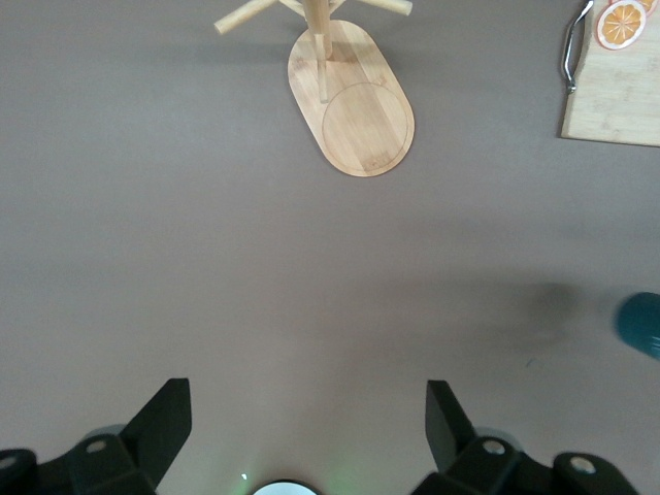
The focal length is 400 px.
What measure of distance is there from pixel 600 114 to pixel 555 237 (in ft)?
0.587

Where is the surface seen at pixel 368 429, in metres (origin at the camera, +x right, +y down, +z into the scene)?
(0.060, 0.299, 0.671)

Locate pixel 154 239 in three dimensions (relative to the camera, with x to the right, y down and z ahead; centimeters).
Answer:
(-27.3, -1.9, 60.7)

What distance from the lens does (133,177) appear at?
0.588m

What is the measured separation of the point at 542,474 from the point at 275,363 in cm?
58.0

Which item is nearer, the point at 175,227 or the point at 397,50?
the point at 397,50

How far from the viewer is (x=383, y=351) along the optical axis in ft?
2.103

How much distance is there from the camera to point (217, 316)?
2.074ft

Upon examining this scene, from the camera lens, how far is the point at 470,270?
0.612 meters

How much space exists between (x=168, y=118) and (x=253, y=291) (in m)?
0.282

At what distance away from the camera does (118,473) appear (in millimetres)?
90

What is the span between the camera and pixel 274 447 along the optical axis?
68.1 centimetres

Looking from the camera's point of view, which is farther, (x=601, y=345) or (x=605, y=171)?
(x=601, y=345)

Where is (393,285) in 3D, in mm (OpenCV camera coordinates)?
(93, 51, 618)

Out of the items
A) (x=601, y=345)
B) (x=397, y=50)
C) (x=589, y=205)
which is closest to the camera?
(x=397, y=50)

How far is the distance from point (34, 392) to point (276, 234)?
0.496m

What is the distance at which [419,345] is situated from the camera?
638 mm

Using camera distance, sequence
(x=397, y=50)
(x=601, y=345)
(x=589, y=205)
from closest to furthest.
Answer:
(x=397, y=50)
(x=589, y=205)
(x=601, y=345)

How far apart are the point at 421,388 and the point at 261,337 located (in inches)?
10.77

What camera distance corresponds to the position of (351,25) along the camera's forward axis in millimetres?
530

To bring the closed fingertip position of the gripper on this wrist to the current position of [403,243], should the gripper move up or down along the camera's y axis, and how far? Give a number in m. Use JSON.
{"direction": "up", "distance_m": 0.074}

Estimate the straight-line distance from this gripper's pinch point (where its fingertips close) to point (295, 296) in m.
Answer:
0.462

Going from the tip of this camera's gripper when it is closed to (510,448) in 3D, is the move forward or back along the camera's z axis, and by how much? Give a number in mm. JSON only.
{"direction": "back", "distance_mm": 60}

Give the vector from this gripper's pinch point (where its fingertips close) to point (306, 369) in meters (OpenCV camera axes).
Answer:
(-0.033, 0.129, 0.485)

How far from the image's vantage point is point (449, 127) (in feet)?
1.864

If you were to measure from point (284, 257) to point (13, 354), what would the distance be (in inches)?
18.84

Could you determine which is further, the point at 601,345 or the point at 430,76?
the point at 601,345
